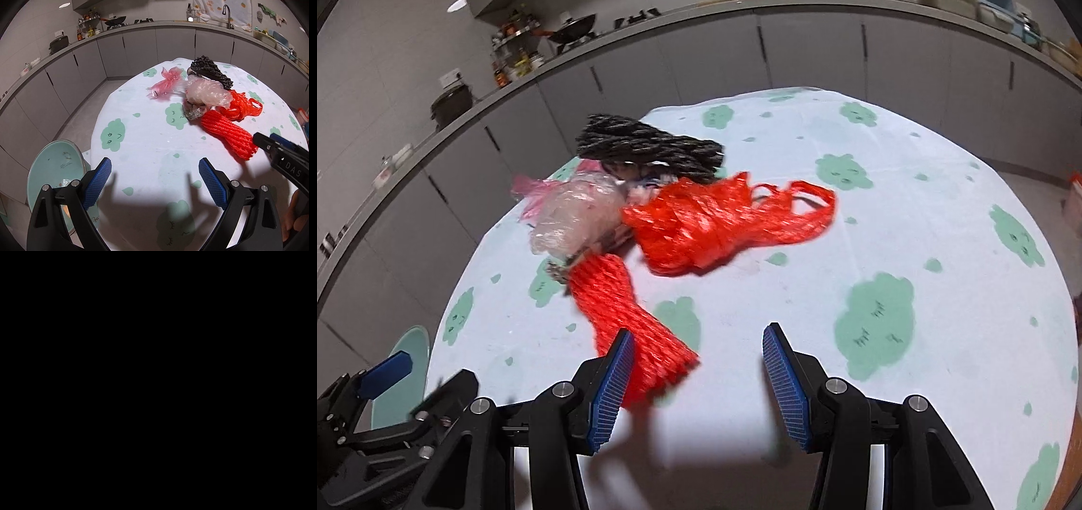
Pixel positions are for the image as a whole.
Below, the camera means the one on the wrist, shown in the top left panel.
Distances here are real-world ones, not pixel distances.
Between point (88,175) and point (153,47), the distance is 142.8cm.
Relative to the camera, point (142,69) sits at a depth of 141.2cm.
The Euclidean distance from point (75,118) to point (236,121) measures 149.0cm.
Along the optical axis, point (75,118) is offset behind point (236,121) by 99.2cm.
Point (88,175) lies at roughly 7.8cm from the camera.
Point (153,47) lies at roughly 114.2cm from the camera.
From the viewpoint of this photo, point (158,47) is 112.9cm away.
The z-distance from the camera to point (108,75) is 158.8cm.
